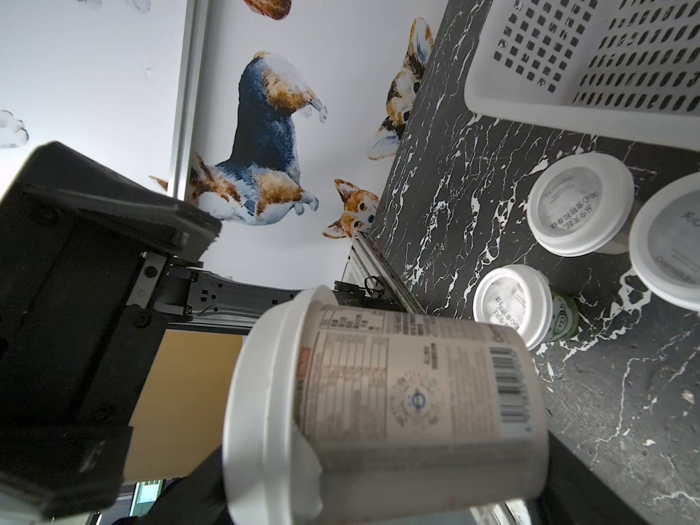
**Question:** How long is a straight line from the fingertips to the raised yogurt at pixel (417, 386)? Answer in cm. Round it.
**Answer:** It measures 3 centimetres.

